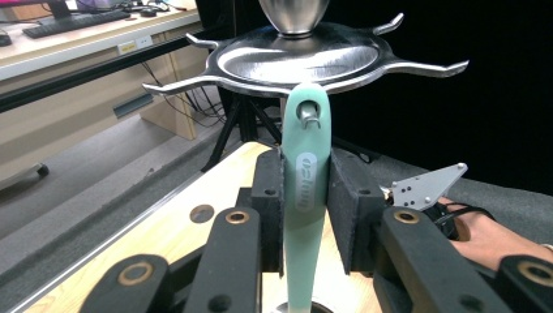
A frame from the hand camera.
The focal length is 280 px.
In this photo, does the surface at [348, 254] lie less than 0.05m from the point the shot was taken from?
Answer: No
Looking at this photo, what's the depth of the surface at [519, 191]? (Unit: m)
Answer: Looks like 1.457m.
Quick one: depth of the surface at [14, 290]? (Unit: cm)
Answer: Somewhere near 104.7cm.
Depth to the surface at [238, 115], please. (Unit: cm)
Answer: 162.3cm or so.
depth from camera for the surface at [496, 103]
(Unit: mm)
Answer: Roughly 1147mm from the viewpoint.
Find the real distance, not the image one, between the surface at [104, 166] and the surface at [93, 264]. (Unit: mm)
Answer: 1240mm
